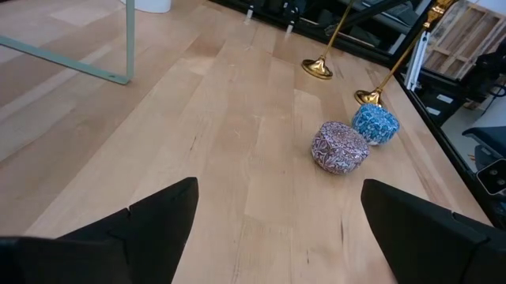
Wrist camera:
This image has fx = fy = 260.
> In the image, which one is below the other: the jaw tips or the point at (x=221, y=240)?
In the image, the point at (x=221, y=240) is below the jaw tips.
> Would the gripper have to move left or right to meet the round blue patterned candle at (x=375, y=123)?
From what I can see, right.
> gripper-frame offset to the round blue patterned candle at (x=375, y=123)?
The gripper should go 6.3 in to the right, 1.6 in down and 10.2 in forward.
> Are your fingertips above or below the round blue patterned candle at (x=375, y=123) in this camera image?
The fingertips appear below the round blue patterned candle at (x=375, y=123) in the camera image.
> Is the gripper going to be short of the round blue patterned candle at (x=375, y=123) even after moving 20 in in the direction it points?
No.
